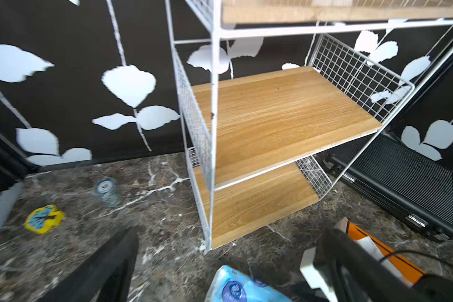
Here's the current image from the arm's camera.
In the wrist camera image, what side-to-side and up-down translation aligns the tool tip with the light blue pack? right: 0 mm, down: 283 mm
